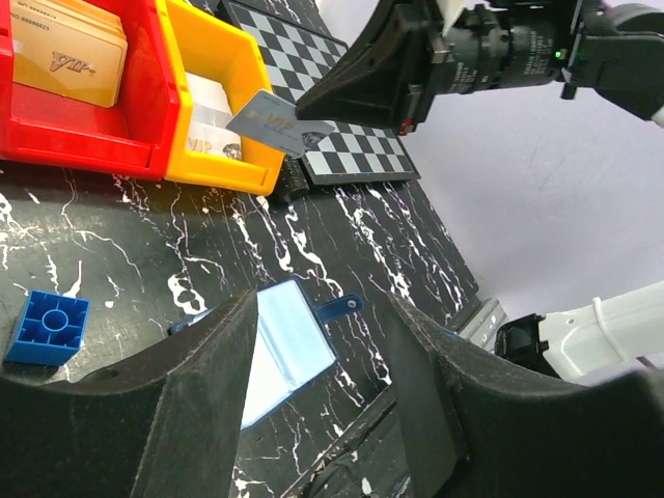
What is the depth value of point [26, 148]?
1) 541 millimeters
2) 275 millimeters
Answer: 2
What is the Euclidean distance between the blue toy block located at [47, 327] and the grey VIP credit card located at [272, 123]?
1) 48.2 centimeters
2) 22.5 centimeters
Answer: 2
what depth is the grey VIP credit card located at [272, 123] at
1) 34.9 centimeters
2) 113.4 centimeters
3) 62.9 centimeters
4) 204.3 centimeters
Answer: 1
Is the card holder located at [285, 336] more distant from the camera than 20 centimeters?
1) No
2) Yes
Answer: 2
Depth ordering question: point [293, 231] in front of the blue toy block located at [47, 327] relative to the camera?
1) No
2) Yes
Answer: 1
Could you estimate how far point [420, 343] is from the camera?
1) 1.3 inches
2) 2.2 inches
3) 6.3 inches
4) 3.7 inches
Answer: 4
